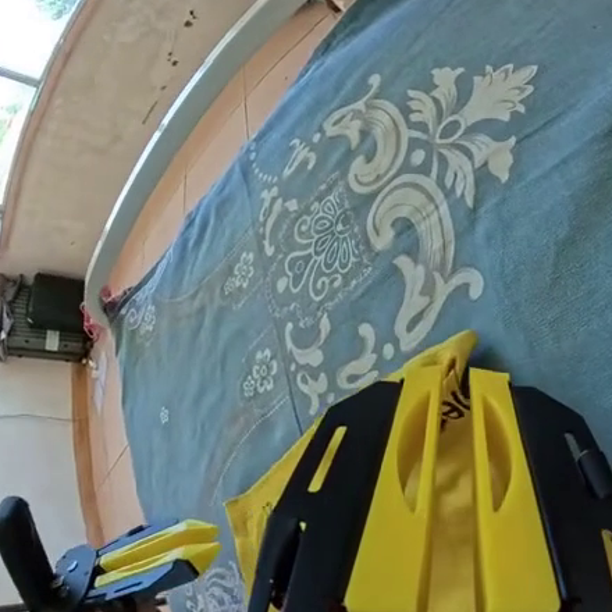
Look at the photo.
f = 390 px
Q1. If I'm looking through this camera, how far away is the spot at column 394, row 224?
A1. 28.0 cm

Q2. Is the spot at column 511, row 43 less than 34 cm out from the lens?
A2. yep

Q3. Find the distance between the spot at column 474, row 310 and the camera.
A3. 21.5 cm

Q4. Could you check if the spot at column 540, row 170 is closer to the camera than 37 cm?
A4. yep

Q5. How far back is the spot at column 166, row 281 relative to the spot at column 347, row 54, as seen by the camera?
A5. 21.1 cm

